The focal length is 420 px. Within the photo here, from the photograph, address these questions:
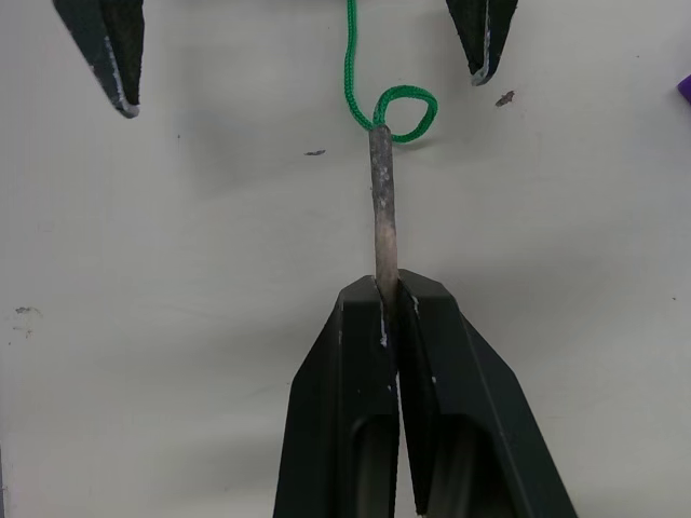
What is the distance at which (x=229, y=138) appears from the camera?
130 mm

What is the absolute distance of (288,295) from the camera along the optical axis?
119mm

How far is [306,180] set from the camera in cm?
12.6

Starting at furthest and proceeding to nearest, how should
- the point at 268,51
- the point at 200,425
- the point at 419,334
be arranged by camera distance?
the point at 268,51 > the point at 200,425 > the point at 419,334

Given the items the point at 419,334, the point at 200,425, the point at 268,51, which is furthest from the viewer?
the point at 268,51

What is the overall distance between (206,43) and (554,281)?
130mm

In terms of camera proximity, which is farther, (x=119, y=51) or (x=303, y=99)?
(x=303, y=99)

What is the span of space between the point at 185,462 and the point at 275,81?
114mm

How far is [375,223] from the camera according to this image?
0.11m

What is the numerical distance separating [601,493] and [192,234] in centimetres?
13.0

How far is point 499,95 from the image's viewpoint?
131mm

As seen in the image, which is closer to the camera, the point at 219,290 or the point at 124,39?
the point at 124,39

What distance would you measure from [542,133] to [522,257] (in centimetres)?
4.0

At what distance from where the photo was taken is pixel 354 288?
90mm

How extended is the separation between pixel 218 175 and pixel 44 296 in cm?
6.1

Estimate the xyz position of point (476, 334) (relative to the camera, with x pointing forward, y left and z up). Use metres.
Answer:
(0.074, -0.023, -0.014)

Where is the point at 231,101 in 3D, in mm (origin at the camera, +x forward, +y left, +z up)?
(132, 36, 48)

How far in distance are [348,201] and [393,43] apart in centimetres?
5.4

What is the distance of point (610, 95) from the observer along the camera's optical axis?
13.2 cm

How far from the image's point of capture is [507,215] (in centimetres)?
12.3

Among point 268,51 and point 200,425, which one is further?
point 268,51

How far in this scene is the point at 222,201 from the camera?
4.95 inches

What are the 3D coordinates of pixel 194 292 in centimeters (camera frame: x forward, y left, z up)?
(12.0, 4.3, -1.0)
